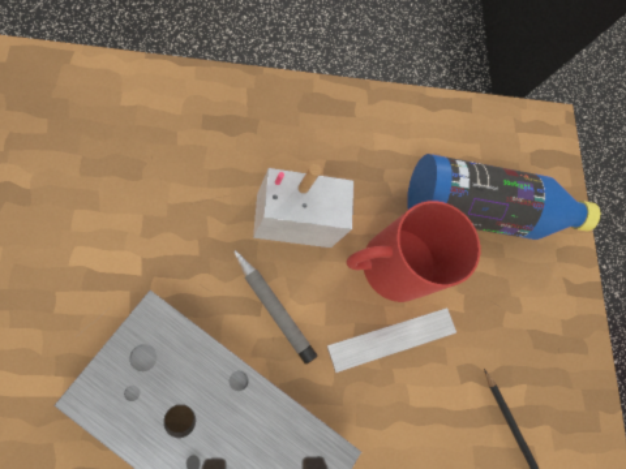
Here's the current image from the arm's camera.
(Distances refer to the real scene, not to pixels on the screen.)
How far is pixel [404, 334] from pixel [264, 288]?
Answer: 0.146 meters
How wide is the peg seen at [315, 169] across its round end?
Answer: 0.010 meters
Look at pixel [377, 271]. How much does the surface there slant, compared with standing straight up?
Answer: 0°
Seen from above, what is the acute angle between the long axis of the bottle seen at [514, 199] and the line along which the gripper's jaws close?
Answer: 8°
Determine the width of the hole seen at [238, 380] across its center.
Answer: 0.016 meters
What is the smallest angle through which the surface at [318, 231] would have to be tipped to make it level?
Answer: 89°
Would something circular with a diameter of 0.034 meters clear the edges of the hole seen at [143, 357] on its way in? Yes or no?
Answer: No
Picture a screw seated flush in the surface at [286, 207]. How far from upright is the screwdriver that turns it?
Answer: 0°
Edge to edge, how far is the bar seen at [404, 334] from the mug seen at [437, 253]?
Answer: 0.017 meters
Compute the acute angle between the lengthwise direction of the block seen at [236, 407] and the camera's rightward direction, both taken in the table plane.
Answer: 34°
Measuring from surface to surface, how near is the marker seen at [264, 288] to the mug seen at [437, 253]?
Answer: 0.070 meters
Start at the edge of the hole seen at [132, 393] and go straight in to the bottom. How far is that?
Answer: 0.008 meters
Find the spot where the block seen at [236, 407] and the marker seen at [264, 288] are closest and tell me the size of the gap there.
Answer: 0.037 meters
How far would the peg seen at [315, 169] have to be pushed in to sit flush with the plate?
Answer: 0.042 meters
